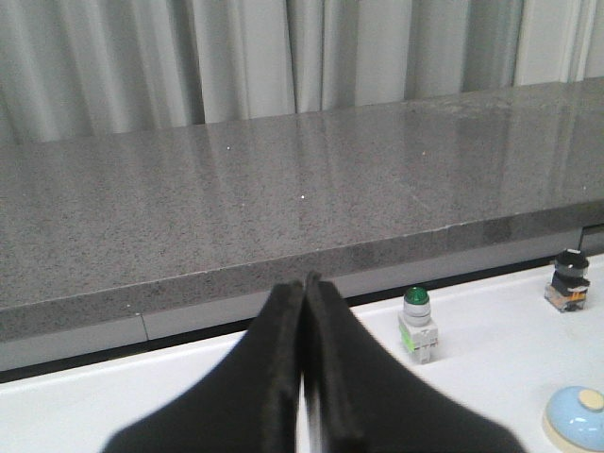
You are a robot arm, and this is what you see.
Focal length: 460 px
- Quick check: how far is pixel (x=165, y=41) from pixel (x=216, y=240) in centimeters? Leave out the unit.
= 62.1
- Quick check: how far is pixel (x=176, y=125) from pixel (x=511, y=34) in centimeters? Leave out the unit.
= 88.8
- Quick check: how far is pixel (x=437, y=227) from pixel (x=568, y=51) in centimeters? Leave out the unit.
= 96.7
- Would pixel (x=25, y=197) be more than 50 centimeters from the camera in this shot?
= Yes
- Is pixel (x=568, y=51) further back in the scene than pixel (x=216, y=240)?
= Yes
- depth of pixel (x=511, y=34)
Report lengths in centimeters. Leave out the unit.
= 121.3
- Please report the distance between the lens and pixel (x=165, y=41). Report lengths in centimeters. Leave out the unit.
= 101.2
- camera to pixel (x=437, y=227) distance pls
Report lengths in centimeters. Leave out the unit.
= 56.4
